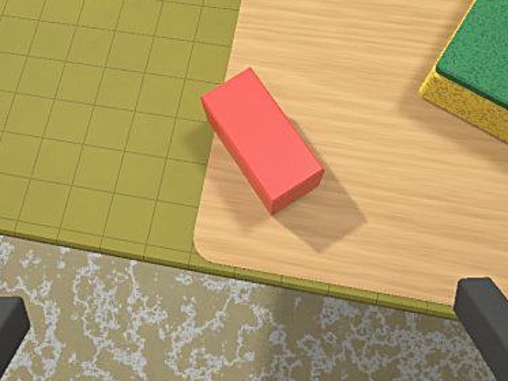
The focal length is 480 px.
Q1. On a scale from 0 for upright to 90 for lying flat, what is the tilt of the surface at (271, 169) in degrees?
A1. Roughly 90 degrees.

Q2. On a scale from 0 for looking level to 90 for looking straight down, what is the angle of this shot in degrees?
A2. Roughly 76 degrees.

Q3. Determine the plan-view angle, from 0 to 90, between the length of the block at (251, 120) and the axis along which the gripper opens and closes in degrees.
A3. Roughly 60 degrees.

